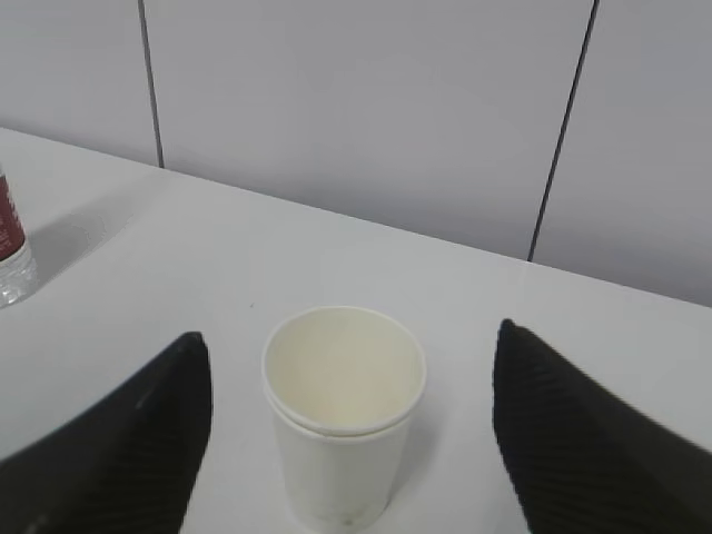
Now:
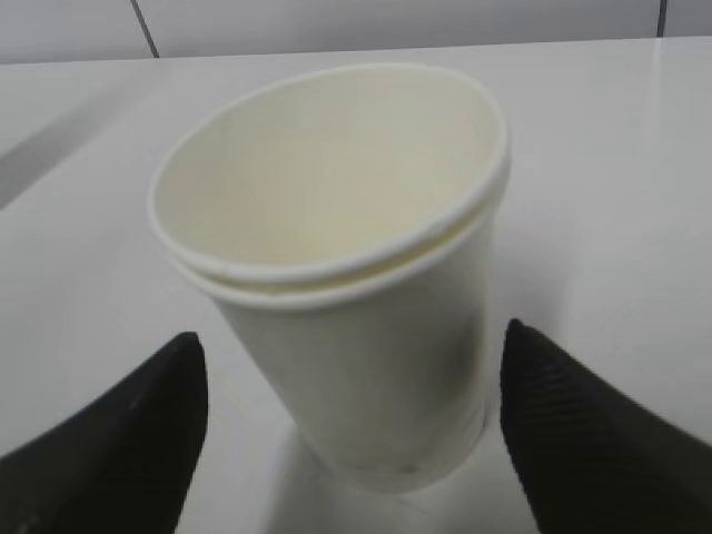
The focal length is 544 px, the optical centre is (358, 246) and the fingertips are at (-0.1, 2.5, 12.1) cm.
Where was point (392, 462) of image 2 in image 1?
[340, 517]
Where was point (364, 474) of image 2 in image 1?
[323, 520]
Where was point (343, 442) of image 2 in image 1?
[317, 503]
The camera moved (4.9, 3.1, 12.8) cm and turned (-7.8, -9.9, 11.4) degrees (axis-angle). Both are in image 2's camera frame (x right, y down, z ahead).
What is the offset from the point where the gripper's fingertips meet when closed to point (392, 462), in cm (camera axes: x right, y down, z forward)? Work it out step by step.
Same point in image 1: (340, 517)
Lens distortion: small
Corrected for the turn = (340, 517) rotated by (7.8, 9.9, -11.4) degrees = (477, 423)
Parallax in x = 477 − 392 = 85 px
Pixels from centre = 477 − 358 = 119 px
Depth = (focal length × move right − pixels from centre × move ahead) ÷ parallax = (544 × 4.9 − 119 × 12.8) ÷ 85 = (2665.6 − 1523.2) ÷ 85 = 1142.4 ÷ 85 = 13.4 cm
Right of the camera = (x − centre x) × depth ÷ focal length = (392 − 358) × 13.4 ÷ 544 = 0.8 cm
Down from the camera = (y − centre y) × depth ÷ focal length = (462 − 246) × 13.4 ÷ 544 = 5.3 cm
From the fingertips = (right, down, depth) − fingertips = (0.8, 5.3, 13.4) − (-0.1, 2.5, 12.1) = (0.9, 2.8, 1.3) cm
Between the fingers? no
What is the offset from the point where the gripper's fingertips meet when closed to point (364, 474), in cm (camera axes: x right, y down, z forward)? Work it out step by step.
Same point in image 1: (323, 520)
Lens distortion: small
Corrected for the turn = (323, 520) rotated by (7.8, 9.9, -11.4) degrees = (462, 428)
Parallax in x = 462 − 364 = 98 px
Pixels from centre = 462 − 358 = 104 px
Depth = (focal length × move right − pixels from centre × move ahead) ÷ parallax = (544 × 4.9 − 104 × 12.8) ÷ 98 = (2665.6 − 1331.2) ÷ 98 = 1334.4 ÷ 98 = 13.6 cm
Right of the camera = (x − centre x) × depth ÷ focal length = (364 − 358) × 13.6 ÷ 544 = 0.1 cm
Down from the camera = (y − centre y) × depth ÷ focal length = (474 − 246) × 13.6 ÷ 544 = 5.7 cm
From the fingertips = (right, down, depth) − fingertips = (0.1, 5.7, 13.6) − (-0.1, 2.5, 12.1) = (0.2, 3.2, 1.5) cm
Between the fingers? no
